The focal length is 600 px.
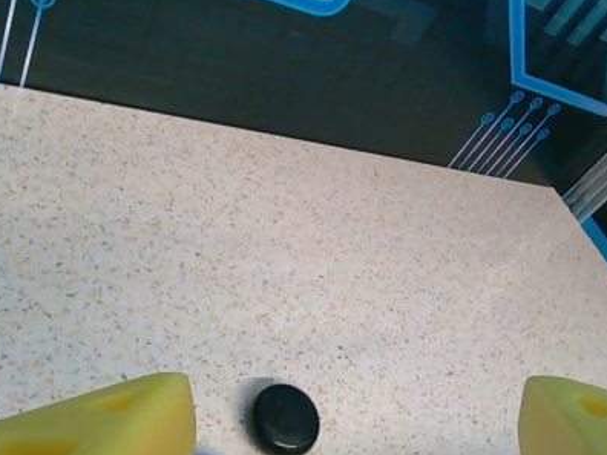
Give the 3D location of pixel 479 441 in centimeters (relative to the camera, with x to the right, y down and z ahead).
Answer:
(14.2, 17.2, 48.1)

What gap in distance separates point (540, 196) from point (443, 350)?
15.93 inches

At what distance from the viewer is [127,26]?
0.496m

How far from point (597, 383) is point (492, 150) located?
1.031 feet

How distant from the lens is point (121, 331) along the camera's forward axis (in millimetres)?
404

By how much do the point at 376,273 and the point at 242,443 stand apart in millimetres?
222

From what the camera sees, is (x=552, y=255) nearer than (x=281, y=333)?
No

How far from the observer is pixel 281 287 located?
49.4cm

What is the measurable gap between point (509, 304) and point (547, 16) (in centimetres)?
31.4

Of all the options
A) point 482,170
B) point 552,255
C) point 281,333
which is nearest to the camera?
point 281,333

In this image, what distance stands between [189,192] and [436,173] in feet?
1.140

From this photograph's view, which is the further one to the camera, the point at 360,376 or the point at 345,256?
the point at 345,256

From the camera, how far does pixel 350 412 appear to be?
44.3 cm

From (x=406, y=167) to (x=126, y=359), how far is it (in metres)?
0.433

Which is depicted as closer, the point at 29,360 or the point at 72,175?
the point at 29,360

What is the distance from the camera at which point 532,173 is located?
83.8 cm

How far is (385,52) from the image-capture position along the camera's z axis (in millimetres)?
592

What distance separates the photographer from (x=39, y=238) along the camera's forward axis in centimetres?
42.1

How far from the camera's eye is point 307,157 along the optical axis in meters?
0.636

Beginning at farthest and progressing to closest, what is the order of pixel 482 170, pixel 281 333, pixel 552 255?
pixel 482 170 → pixel 552 255 → pixel 281 333

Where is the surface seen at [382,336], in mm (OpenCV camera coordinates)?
(68, 92, 509)

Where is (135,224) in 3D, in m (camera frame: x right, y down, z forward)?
(-0.128, -0.003, 0.468)

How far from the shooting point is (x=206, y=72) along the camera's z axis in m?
0.553
